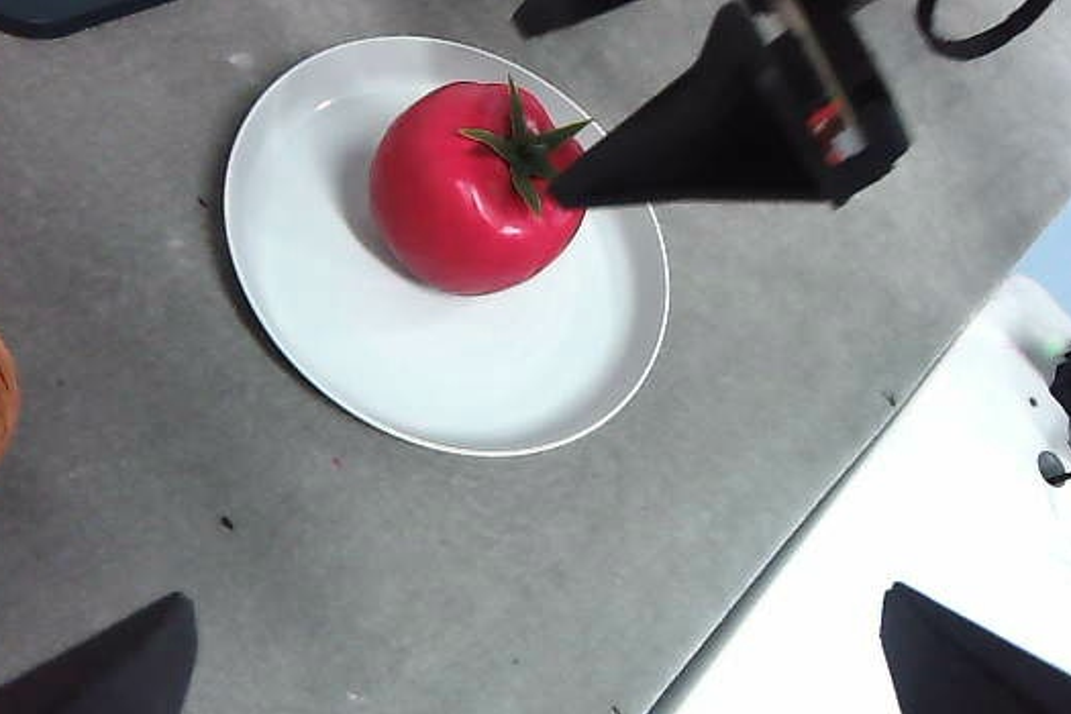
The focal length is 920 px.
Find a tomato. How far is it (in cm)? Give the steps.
Location: (466, 186)
Opposite edges: (472, 295), (481, 83)
Size in pixels = √((481 − 472)² + (295 − 83)²) = 212 px
True size ≈ 7.7 cm
Depth = focal length × true size / size in pixels = 920 × 7.7 / 212 = 33.4 cm
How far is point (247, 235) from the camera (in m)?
0.343
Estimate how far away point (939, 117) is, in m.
0.570
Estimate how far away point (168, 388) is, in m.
0.321
